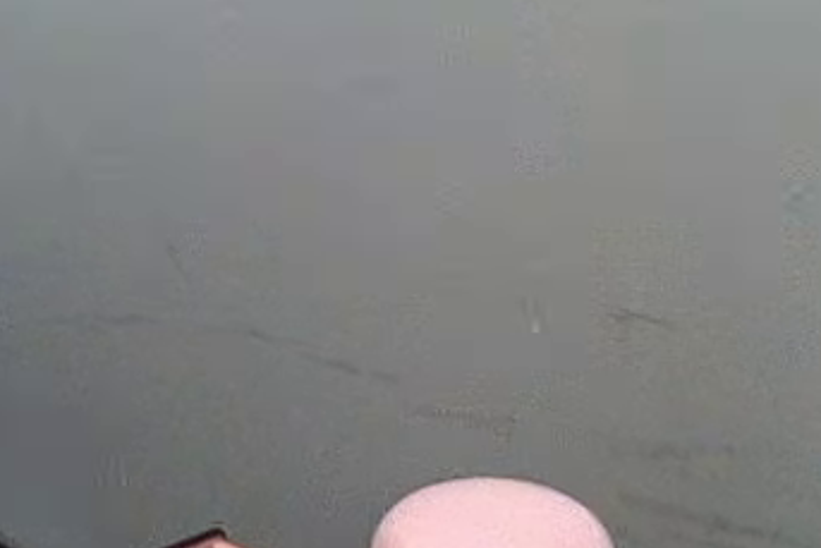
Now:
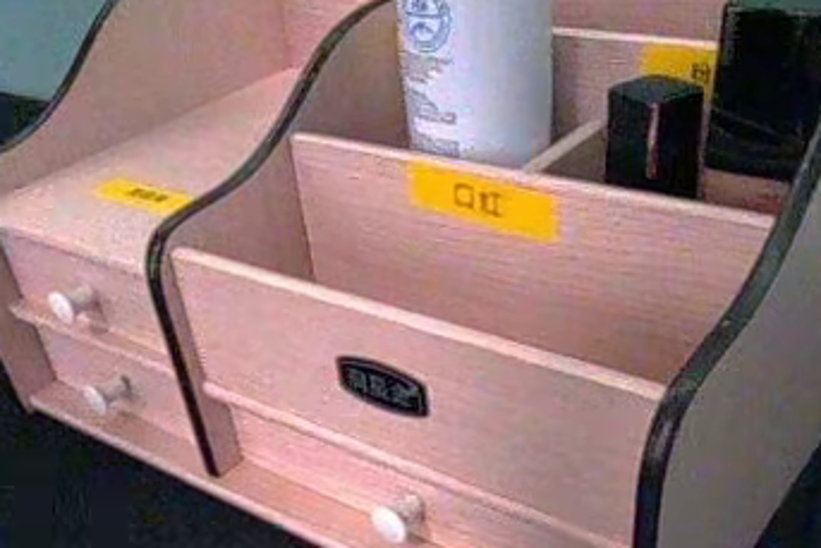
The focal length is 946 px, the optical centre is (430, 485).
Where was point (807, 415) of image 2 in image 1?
out of view
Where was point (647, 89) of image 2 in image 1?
out of view
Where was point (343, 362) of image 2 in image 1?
out of view
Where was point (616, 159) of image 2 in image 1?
out of view
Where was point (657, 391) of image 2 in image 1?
out of view
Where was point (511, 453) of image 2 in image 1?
out of view
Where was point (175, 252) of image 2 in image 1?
out of view
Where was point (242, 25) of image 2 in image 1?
out of view
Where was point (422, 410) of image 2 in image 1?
out of view
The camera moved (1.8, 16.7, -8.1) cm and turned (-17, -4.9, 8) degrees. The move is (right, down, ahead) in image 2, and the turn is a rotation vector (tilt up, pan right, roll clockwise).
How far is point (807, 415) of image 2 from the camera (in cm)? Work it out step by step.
Match in image 1: out of view, so can't triangulate
Estimated depth ≈ 28.8 cm
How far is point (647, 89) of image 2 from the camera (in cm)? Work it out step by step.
Match in image 1: out of view, so can't triangulate
Estimated depth ≈ 25.2 cm
